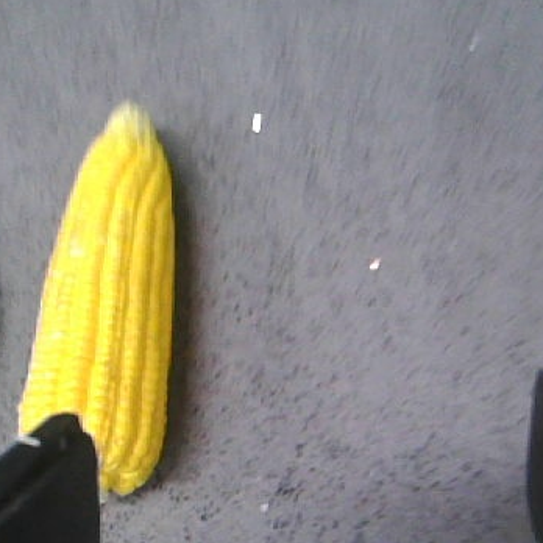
Prompt: Where is the corn left-right relative to the gripper fingers, and how far?
Response: 7.6 centimetres to the left

Prompt: Is the gripper going to be short of the corn even after moving 28 centimetres in the direction it points? Reply YES or NO.
Response: NO

